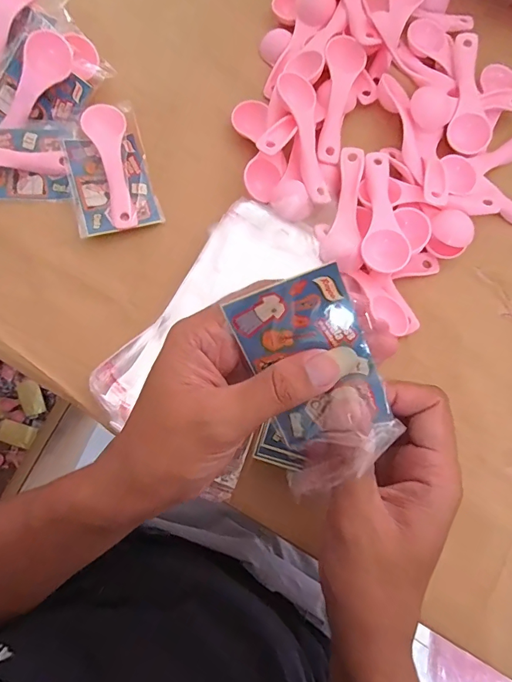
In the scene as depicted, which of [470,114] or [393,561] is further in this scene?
[470,114]

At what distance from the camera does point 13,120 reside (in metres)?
0.343

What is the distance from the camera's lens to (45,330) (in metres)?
0.320

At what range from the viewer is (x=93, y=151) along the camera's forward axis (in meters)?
0.348

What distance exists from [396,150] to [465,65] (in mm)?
104

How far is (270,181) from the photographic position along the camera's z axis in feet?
1.103

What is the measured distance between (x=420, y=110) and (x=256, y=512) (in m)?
0.349

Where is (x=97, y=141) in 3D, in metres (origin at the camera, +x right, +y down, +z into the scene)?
(-0.134, -0.169, 0.345)

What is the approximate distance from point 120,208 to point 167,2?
224 millimetres

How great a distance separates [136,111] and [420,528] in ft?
1.258

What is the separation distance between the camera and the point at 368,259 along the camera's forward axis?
30.7cm

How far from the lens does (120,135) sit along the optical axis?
348 millimetres

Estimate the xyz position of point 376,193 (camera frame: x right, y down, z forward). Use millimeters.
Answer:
(97, -119, 331)

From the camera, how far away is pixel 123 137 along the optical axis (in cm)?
35.0

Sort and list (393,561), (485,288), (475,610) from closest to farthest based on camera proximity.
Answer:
(393,561)
(475,610)
(485,288)

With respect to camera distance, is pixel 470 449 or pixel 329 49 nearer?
pixel 470 449

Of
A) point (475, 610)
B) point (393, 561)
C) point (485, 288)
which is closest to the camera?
point (393, 561)

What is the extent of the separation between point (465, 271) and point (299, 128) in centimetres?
18.1

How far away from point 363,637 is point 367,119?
1.274 feet

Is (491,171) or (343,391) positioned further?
(491,171)

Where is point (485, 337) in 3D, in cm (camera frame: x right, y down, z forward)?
(18.8, -0.3, 33.4)

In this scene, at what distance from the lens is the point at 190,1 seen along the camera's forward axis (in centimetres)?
39.6

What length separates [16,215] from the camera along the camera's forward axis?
1.114 feet
